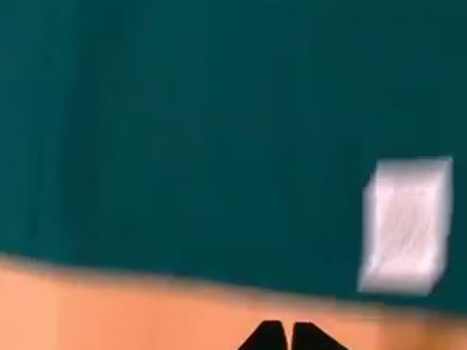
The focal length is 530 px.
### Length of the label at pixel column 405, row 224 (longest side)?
That's around 4.8 centimetres.

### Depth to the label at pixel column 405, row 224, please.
It's roughly 19.1 centimetres from the lens.

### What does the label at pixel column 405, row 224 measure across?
2.9 centimetres, roughly.

